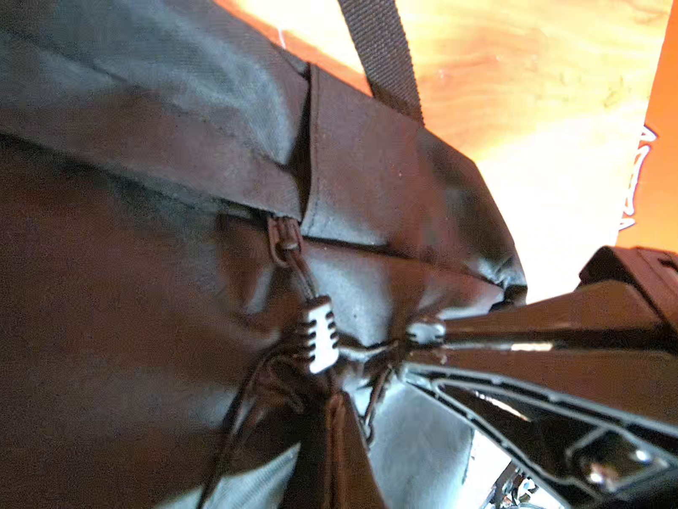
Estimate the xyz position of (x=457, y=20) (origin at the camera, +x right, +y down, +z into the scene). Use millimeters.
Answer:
(66, -122, 159)

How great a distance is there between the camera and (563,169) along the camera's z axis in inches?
12.04

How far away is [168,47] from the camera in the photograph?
70 millimetres

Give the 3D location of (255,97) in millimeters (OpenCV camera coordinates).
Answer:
(-27, -47, 89)

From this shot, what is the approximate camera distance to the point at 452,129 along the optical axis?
17.9cm

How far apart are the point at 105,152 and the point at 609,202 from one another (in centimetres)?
58.1

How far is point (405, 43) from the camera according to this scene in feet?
0.453

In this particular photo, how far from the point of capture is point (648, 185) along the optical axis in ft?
1.637

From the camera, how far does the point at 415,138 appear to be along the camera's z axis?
15.1 centimetres

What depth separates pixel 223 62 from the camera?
79mm

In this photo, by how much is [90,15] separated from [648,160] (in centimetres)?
72.0

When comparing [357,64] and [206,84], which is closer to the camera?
[206,84]

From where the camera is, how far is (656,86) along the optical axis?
17.63 inches

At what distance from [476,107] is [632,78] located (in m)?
0.338

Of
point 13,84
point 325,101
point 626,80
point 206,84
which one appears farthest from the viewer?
point 626,80

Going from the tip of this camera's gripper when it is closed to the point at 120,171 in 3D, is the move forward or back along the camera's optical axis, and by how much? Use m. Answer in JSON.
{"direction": "back", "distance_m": 0.026}

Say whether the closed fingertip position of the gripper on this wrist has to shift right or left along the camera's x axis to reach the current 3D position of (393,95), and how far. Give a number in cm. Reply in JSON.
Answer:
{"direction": "right", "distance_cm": 3.2}

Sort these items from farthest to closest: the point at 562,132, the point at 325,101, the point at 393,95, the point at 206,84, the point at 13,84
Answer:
the point at 562,132
the point at 393,95
the point at 325,101
the point at 206,84
the point at 13,84

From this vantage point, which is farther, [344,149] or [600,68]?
[600,68]

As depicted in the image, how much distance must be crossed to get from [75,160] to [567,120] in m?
0.373

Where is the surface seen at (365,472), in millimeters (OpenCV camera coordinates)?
(6, 46, 66)

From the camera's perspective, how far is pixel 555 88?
10.02 inches

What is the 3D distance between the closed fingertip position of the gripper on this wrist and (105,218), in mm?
84

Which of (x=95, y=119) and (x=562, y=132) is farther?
(x=562, y=132)

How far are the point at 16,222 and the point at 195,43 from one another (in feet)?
0.195

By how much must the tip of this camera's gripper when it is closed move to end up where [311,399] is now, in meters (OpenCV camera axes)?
(-0.007, 0.006, 0.021)

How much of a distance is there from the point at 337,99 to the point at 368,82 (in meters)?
0.025
